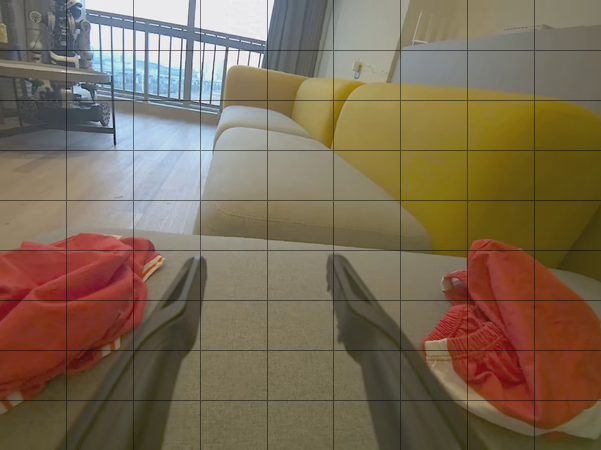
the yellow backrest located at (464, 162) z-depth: 78.2 centimeters.
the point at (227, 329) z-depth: 28.1 centimeters.
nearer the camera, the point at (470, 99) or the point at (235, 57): The point at (470, 99).
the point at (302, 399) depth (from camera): 23.5 centimeters.
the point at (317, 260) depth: 44.3 centimeters.
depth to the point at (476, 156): 75.1 centimeters.
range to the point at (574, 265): 79.9 centimeters.
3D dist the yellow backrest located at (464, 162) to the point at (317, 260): 53.8 centimeters.
